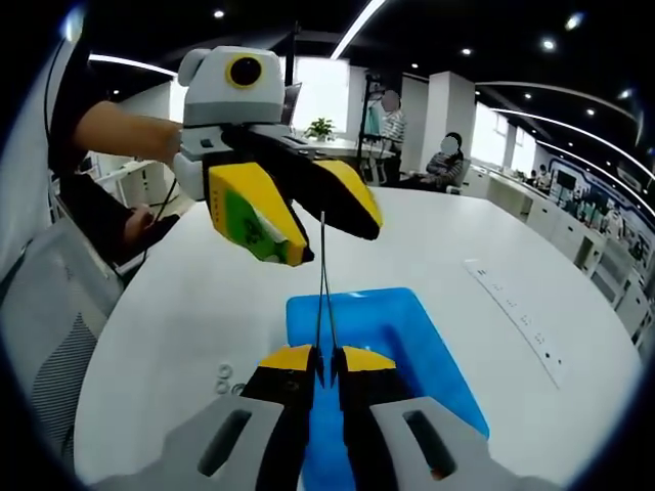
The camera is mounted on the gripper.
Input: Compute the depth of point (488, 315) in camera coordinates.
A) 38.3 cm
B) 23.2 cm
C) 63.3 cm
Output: B) 23.2 cm
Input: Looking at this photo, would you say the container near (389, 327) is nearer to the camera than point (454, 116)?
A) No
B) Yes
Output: B) Yes
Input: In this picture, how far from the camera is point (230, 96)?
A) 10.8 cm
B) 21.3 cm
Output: A) 10.8 cm
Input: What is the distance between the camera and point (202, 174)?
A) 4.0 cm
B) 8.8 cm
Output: B) 8.8 cm
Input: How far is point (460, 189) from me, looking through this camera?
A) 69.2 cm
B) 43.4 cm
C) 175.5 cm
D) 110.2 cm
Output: C) 175.5 cm
